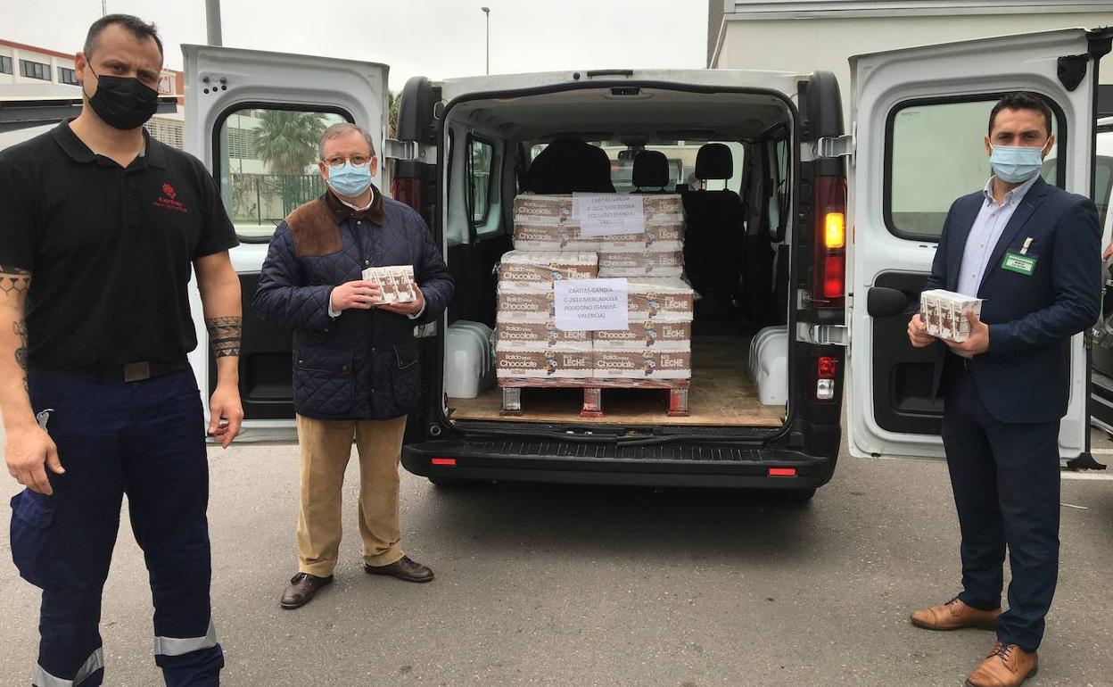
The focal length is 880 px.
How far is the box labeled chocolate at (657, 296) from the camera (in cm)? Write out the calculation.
Opposite edges: (628, 298), (695, 299)
Actual span ≈ 32.2 cm
Apparent span = √((695 − 628)² + (299 − 298)²) = 67 px
Depth = focal length × actual span ÷ apparent span = 880 × 32.2 ÷ 67 = 422.9 cm
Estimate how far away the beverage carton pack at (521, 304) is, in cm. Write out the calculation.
Opposite edges: (496, 301), (553, 301)
Actual span ≈ 27.7 cm
Apparent span = 553 − 496 = 57 px
Depth = focal length × actual span ÷ apparent span = 880 × 27.7 ÷ 57 = 427.6 cm
